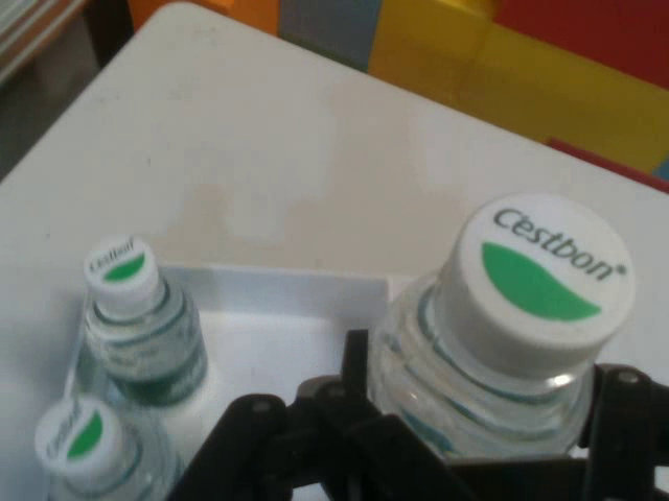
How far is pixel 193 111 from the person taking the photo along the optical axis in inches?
22.61

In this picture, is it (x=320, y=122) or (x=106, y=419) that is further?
(x=320, y=122)

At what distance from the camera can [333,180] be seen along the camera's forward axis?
22.03 inches

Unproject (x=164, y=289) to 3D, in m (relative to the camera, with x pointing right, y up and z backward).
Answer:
(-0.086, -0.020, -0.319)

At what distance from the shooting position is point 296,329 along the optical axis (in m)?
0.487

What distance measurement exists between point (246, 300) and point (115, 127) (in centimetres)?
21.0

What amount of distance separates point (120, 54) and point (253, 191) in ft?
0.624

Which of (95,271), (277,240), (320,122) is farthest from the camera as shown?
(320,122)

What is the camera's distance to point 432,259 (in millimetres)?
535

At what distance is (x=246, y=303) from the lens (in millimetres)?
471

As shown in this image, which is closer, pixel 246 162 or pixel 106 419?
pixel 106 419

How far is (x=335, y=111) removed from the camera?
0.597 m

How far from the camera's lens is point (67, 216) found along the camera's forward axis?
1.660 feet

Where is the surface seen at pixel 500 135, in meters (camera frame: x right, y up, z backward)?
(0.159, 0.111, -0.612)

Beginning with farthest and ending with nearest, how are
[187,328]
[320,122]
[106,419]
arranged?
[320,122] → [187,328] → [106,419]

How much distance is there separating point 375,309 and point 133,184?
23.0cm

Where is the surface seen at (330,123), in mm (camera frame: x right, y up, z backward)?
(-4, 118, -589)

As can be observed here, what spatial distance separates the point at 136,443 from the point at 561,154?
48.1 cm

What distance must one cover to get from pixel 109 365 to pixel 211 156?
259 mm

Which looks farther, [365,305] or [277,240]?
[277,240]

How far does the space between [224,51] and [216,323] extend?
0.922ft

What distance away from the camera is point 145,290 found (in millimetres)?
298

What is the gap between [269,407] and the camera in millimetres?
128
